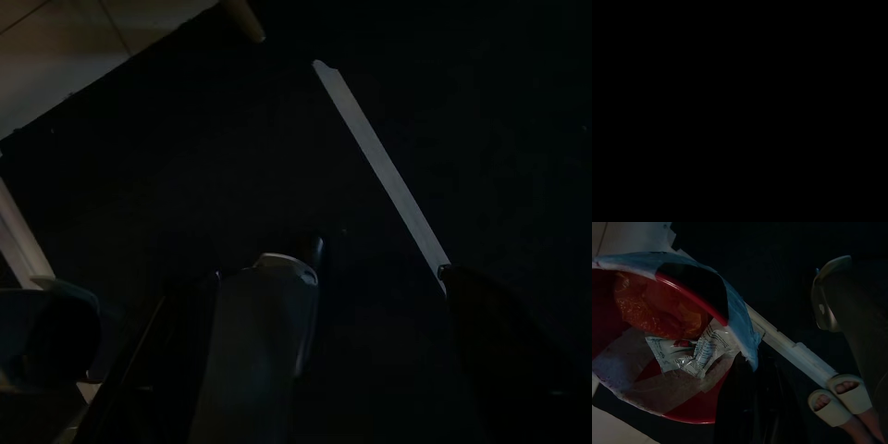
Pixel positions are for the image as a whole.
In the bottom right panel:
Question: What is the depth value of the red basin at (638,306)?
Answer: 142 mm

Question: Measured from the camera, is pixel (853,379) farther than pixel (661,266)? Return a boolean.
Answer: true

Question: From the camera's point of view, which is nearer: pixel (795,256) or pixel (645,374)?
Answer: pixel (645,374)

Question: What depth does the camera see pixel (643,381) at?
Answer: 161 mm

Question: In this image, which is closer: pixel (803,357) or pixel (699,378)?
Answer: pixel (699,378)

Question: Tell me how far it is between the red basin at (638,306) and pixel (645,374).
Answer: 62 mm

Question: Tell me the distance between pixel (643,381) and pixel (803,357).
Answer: 565 mm

